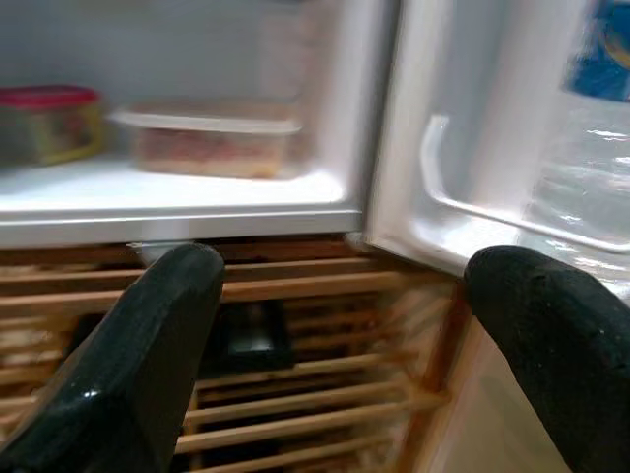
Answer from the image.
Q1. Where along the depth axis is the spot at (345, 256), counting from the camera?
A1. 36.5 centimeters

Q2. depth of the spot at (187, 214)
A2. 33.1 centimeters

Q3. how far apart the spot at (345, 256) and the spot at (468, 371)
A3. 19.7 centimeters

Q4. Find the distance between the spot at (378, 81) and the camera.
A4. 31.2 centimeters

